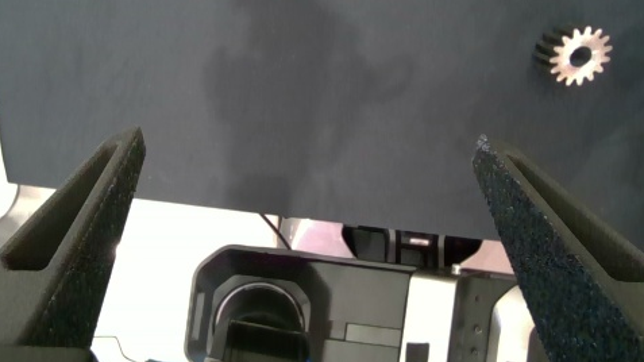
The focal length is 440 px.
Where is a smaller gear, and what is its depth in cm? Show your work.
Location: (574, 49)
Edge pixels: (571, 27), (577, 85)
Apparent size = √((577 − 571)² + (85 − 27)²) = 58 px
Actual size ≈ 4.2 cm
Depth = focal length × actual size / apparent size = 440 × 4.2 / 58 = 31.9 cm
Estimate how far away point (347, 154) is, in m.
0.376
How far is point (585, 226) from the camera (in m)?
0.091
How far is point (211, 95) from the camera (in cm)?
35.8
